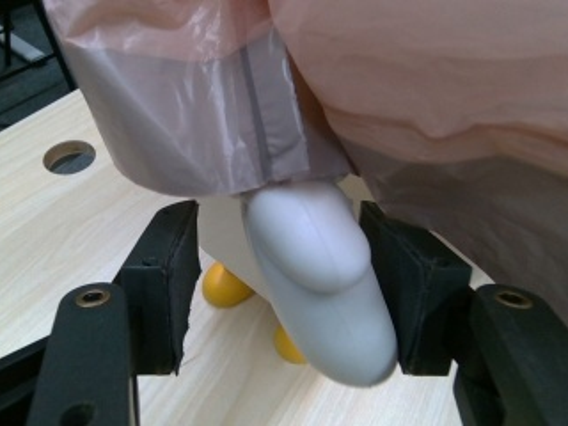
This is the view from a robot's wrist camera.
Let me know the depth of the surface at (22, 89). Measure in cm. 137 cm.
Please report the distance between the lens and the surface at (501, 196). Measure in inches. 3 in.
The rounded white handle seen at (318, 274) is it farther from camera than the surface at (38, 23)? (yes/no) No.
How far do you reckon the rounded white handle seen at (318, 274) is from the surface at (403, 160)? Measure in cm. 3 cm.
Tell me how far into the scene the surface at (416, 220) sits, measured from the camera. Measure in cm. 9 cm.
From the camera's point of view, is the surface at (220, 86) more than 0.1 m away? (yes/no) No.
